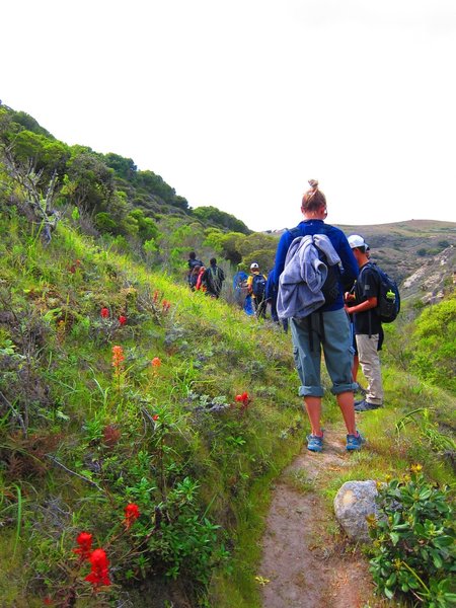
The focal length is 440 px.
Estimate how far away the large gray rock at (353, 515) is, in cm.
256.1
